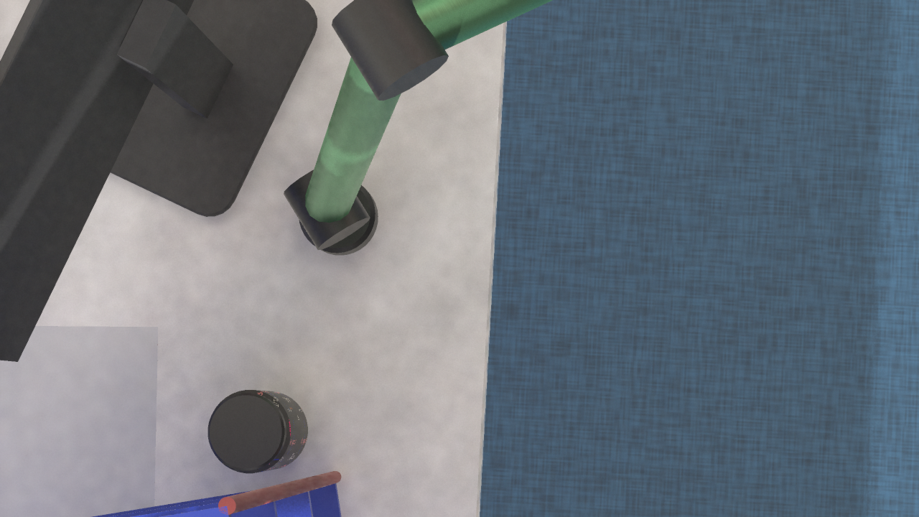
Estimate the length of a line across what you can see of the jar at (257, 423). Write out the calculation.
Real span ≈ 6.8 cm
Endpoints: (257, 390), (257, 472)
Apparent span = 472 - 390 = 82 px
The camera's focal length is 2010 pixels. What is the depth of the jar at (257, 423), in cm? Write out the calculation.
Depth = focal length · real span / apparent span = 2010 · 6.8 / 82 = 166.7 cm
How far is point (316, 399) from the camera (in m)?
1.817
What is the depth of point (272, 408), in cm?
168.1
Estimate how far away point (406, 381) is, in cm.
181.4
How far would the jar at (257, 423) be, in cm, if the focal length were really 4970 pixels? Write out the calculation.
Depth = focal length · real span / apparent span = 4970 · 6.8 / 82 = 412.1 cm
